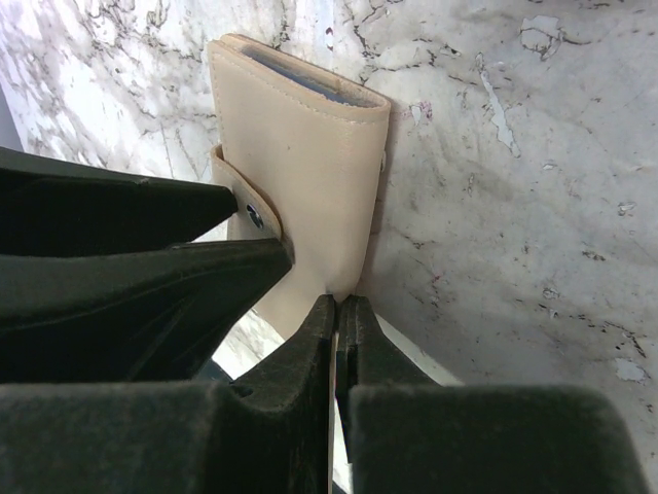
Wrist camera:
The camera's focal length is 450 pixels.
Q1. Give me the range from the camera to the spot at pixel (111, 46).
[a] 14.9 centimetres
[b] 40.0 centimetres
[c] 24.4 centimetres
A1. c

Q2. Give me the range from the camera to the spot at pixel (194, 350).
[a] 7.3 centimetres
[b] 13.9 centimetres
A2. b

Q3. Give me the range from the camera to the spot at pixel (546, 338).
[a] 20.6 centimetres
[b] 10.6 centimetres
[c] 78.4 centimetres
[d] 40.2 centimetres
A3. b

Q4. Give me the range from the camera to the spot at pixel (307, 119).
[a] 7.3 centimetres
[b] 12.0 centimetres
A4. b

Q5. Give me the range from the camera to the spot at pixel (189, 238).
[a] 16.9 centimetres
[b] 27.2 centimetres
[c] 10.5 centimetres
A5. a

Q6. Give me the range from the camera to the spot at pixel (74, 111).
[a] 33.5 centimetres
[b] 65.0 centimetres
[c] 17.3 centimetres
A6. a

